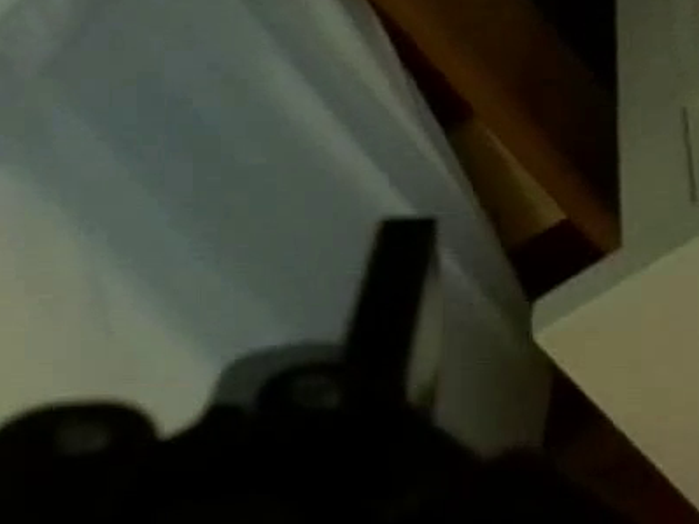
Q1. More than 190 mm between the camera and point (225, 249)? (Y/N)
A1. Y

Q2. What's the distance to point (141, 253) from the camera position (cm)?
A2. around 40.5 cm

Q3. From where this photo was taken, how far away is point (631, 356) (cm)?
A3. around 46.1 cm

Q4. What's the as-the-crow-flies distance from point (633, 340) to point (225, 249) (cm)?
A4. around 14.8 cm

